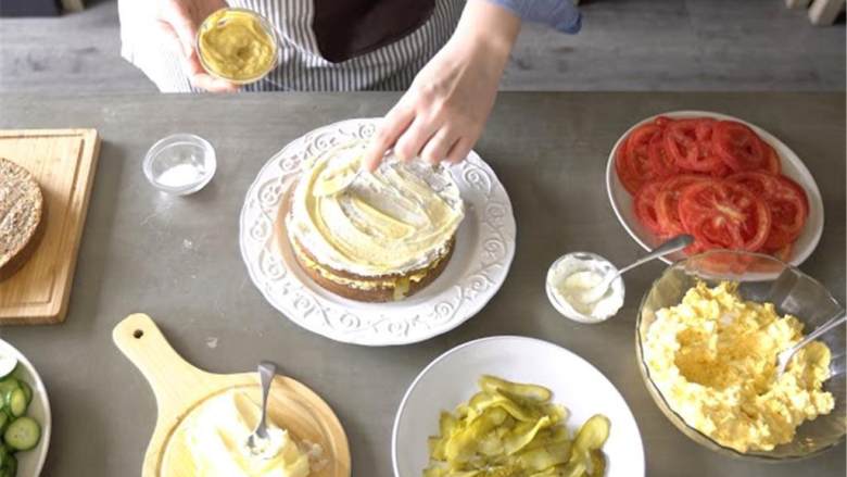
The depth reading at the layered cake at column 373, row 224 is 4.1 ft.
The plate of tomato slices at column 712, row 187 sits 4.3 ft from the camera.
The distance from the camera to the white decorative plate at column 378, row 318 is 4.1 ft.
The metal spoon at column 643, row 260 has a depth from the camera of 4.2 ft.
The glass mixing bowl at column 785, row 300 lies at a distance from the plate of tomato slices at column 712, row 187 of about 0.5 ft.
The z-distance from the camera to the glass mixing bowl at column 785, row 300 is 4.1 ft.
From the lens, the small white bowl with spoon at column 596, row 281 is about 4.2 ft away.
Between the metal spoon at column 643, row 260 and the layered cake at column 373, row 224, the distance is 1.0 ft.
